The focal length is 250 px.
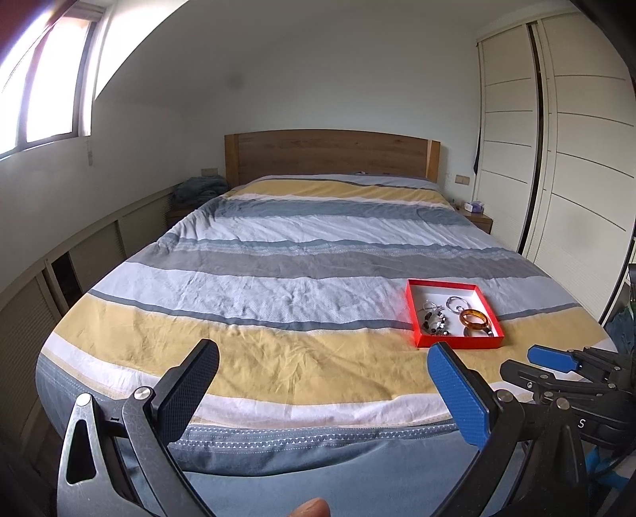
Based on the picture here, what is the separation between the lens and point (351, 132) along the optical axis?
1.776m

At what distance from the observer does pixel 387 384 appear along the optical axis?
37.2cm

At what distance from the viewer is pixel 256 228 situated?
39.99 inches

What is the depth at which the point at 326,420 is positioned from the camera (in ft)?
1.012

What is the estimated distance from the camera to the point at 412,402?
32.5cm

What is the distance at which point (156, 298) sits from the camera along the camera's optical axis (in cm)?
52.3

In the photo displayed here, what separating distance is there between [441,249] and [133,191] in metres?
1.867

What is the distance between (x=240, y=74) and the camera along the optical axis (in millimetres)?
1532

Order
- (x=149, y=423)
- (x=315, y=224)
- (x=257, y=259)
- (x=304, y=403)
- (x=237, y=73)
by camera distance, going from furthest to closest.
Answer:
(x=237, y=73) → (x=315, y=224) → (x=257, y=259) → (x=304, y=403) → (x=149, y=423)

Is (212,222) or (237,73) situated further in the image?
(237,73)

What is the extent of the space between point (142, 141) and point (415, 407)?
204.6 cm

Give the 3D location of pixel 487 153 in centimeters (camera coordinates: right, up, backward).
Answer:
(153.3, 109.6, -171.4)

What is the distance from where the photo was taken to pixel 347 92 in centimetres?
165.2

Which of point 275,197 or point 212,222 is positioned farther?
point 275,197

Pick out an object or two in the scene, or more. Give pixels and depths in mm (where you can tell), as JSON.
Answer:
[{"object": "red tray", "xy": [413, 314], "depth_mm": 497}, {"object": "bed", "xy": [278, 278], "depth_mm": 664}, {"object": "silver ring bracelet", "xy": [457, 304]}, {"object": "wooden headboard", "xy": [332, 157], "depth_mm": 1871}, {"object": "amber bangle", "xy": [473, 318]}]

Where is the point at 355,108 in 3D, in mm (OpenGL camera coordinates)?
(265, 1356, -1720)

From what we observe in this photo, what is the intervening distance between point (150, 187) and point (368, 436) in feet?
6.536

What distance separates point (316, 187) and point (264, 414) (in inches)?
59.55
